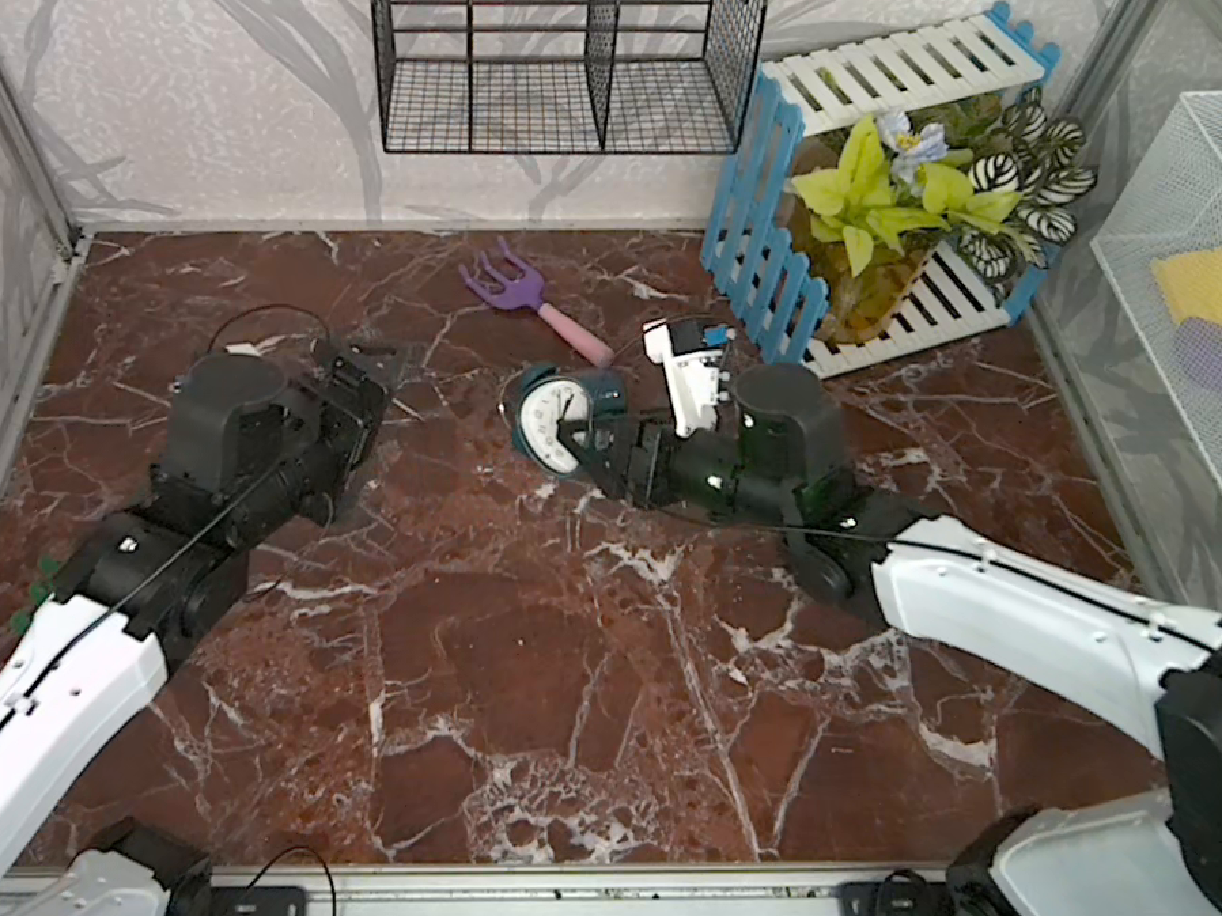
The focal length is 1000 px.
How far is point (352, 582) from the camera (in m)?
0.941
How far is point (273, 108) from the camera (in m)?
1.140
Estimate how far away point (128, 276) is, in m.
1.187
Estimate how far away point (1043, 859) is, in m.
0.606
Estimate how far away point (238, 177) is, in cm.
121.8
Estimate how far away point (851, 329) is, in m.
1.103
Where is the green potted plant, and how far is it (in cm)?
(986, 185), 89.9 cm
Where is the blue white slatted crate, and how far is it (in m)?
(757, 242), 1.038 m
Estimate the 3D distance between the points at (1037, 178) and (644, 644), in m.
0.540
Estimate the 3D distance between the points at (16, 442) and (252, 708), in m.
0.411
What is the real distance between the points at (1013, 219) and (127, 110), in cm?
92.3
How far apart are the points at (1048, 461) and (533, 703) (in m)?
0.587
